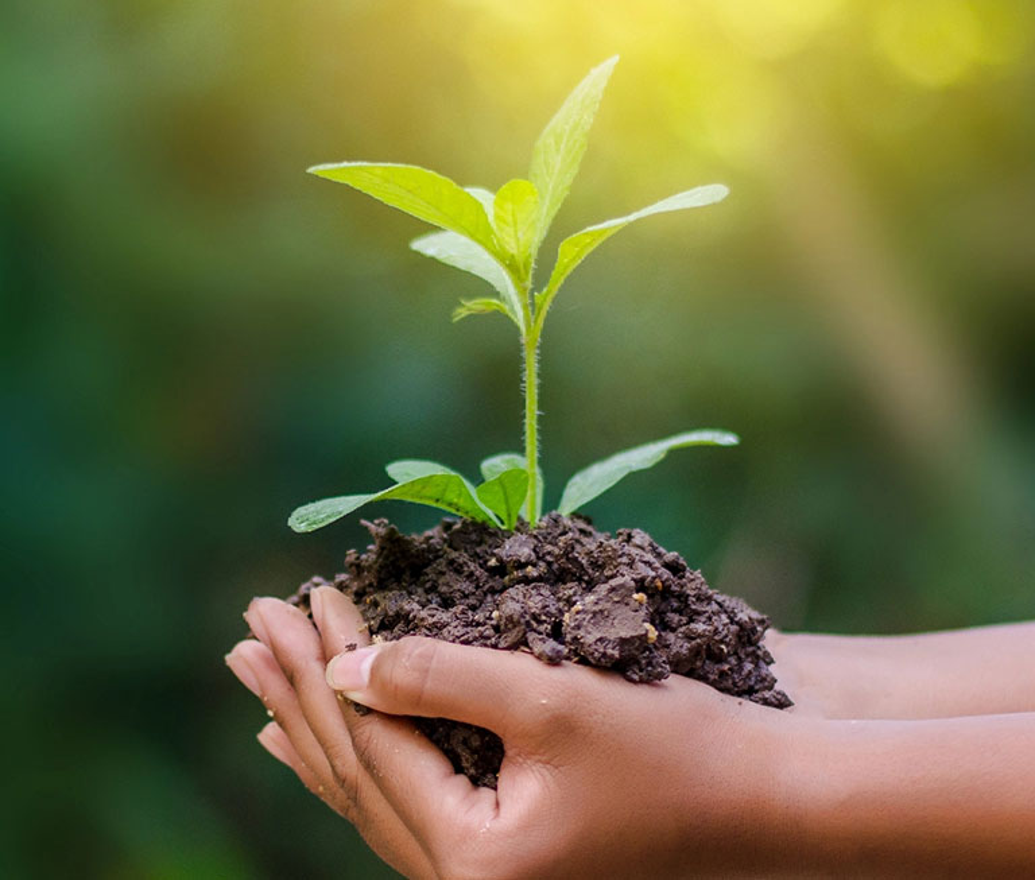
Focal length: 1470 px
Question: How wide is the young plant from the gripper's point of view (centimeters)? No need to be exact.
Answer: 13 centimeters

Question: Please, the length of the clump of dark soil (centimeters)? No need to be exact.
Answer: 12 centimeters

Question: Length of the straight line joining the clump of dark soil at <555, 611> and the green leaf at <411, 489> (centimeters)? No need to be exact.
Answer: 5 centimeters

